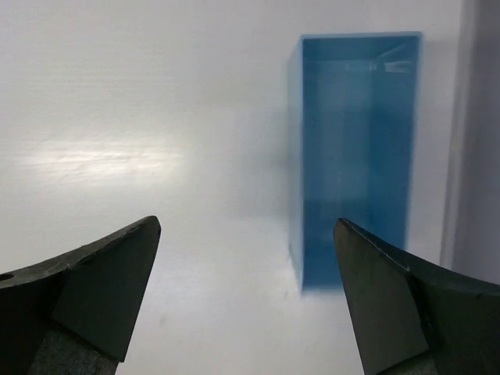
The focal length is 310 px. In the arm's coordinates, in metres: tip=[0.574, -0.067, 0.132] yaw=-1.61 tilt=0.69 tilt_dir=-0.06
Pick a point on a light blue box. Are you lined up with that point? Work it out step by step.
Light blue box: at (353, 85)
Where the gripper would land, going straight down: (248, 182)
Error right in the image ≈ 0.085 m
Error up in the image ≈ 0.080 m
Image right, in the arm's axes = (cos(yaw), sin(yaw)) = (cos(-1.61), sin(-1.61)) = (-0.039, -0.999)
Image up, in the arm's axes = (-sin(yaw), cos(yaw)) = (0.999, -0.039)
Move = error right * image right + error up * image up = 0.085 * (-0.039, -0.999) + 0.080 * (0.999, -0.039) = (0.077, -0.088) m
Goal = tip + move = (0.574, -0.067) + (0.077, -0.088) = (0.651, -0.155) m
Distance to move = sqrt(0.077^2 + (-0.088)^2) = 0.117 m
Lined up (within 0.02 m)? 0.117 >= 0.02, so no
